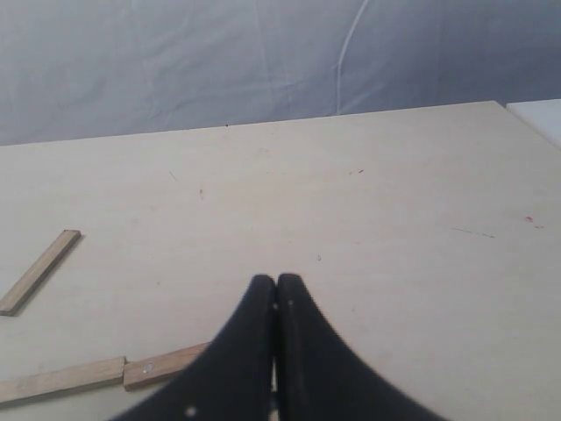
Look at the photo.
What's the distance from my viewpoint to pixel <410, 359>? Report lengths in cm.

31 cm

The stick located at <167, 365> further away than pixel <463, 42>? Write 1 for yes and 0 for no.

0

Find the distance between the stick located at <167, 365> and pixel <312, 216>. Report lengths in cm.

21 cm

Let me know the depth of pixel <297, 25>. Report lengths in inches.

29 in

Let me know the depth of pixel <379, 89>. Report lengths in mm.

794 mm

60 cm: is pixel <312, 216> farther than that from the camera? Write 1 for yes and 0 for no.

0

